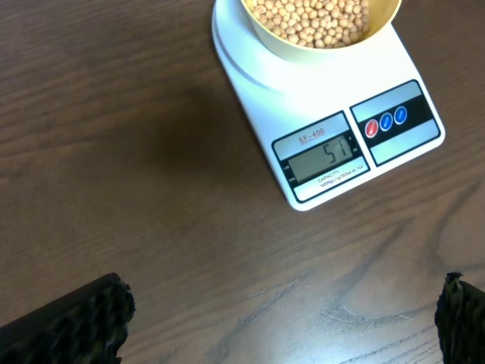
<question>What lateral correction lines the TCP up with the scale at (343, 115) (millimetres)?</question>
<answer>Estimate: 45 mm to the right.</answer>
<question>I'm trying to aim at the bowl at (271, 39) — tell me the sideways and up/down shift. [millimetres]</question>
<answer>Just 12 mm to the left and 61 mm up.</answer>
